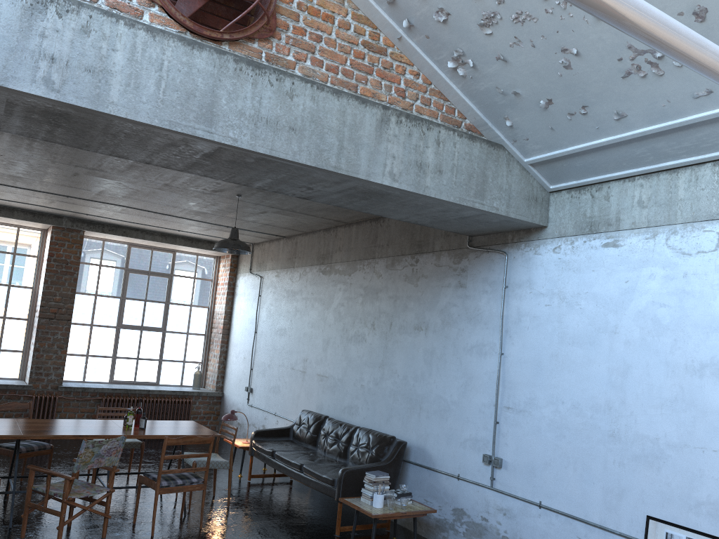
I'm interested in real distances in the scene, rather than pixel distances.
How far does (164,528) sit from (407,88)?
16.6ft

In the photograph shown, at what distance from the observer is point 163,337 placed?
1307 centimetres

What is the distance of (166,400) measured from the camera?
1208cm

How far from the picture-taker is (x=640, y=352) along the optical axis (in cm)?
514

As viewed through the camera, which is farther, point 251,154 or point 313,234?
point 313,234

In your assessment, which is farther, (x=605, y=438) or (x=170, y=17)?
(x=605, y=438)

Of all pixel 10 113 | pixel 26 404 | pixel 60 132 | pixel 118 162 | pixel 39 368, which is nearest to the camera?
pixel 10 113

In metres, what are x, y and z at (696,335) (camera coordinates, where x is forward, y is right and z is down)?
(4.77, 2.58, 0.50)

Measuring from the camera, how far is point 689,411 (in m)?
4.73

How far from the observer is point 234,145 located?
4.44m

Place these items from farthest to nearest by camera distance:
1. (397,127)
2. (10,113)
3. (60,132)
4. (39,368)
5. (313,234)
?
(39,368) → (313,234) → (397,127) → (60,132) → (10,113)

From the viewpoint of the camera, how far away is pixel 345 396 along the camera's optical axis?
29.1 feet

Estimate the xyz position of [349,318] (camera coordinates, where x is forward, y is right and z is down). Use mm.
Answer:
(9088, -149, 712)

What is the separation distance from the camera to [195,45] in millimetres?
4321

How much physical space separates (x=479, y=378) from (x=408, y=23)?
3.66 m

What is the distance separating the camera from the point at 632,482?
504 centimetres

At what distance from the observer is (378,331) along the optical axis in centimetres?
840

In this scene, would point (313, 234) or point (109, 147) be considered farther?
point (313, 234)

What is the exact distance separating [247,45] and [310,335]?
602 centimetres

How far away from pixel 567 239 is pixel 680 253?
1.13 metres

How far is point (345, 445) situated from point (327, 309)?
2.37 metres

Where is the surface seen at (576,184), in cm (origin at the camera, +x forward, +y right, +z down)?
(588, 205, -80)

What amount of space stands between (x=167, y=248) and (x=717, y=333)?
10808mm
